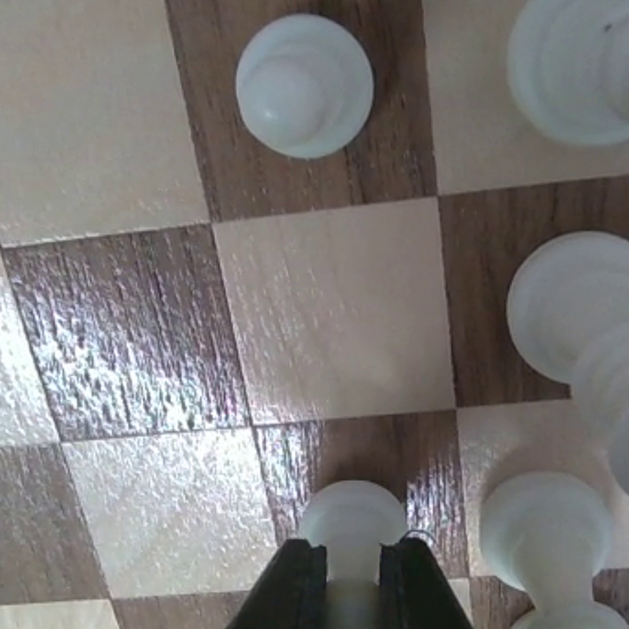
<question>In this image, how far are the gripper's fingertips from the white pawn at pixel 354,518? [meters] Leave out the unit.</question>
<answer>0.008</answer>
